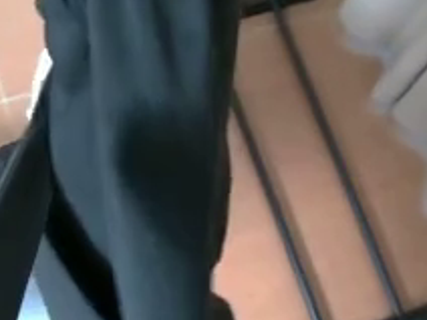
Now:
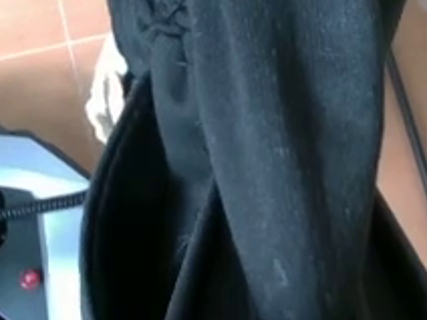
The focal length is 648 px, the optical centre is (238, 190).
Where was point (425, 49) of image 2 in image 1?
[347, 84]
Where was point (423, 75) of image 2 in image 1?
[346, 108]
